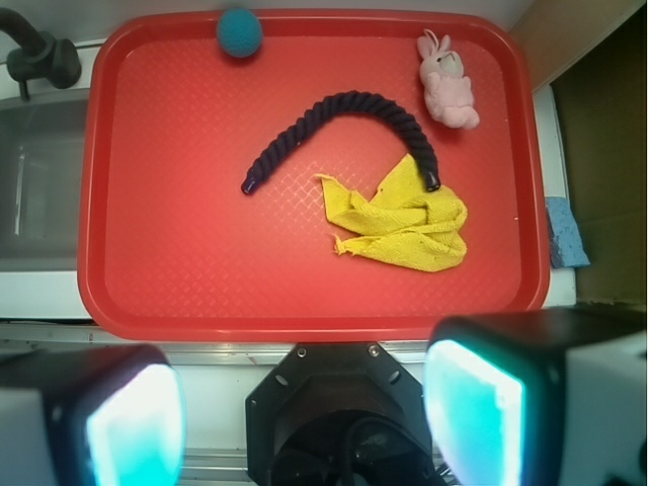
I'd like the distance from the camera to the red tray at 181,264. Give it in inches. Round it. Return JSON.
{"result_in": 12}
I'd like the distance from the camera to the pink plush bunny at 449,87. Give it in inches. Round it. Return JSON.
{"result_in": 11}
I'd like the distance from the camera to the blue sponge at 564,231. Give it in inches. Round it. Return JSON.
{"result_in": 12}
